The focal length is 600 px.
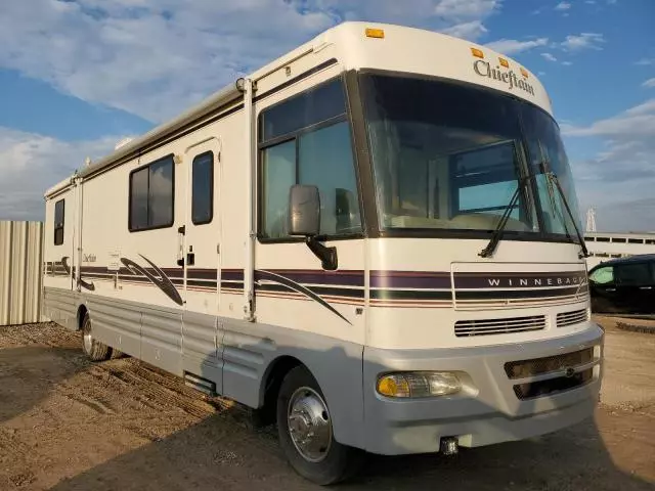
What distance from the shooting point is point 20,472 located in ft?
14.8

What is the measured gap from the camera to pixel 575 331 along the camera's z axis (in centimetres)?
445

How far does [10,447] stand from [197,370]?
1.65 meters

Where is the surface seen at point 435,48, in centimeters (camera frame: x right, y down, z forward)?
(75, -136, 413)

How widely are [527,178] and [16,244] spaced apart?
12.2m

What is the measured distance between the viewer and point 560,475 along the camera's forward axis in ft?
14.5

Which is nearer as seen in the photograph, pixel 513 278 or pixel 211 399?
pixel 513 278

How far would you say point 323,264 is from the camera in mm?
4074

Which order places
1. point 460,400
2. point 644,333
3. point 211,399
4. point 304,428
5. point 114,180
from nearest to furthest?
point 460,400 < point 304,428 < point 211,399 < point 114,180 < point 644,333

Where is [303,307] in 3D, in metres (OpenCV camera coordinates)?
(-0.17, 0.45, 4.32)

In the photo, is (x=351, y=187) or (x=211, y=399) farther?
(x=211, y=399)

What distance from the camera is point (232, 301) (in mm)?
5172

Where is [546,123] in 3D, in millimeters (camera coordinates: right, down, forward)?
(1730, -968, 4734)

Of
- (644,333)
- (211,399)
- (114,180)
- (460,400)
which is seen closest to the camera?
(460,400)

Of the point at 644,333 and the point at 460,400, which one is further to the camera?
the point at 644,333

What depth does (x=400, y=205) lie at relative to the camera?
377 centimetres

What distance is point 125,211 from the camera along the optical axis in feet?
25.1

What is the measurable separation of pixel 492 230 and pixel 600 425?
2959 mm

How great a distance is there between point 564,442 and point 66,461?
13.6 ft

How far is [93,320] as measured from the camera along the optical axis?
28.7 ft

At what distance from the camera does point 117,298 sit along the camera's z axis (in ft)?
25.8

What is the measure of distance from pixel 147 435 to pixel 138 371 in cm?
299

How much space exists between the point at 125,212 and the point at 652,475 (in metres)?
6.32
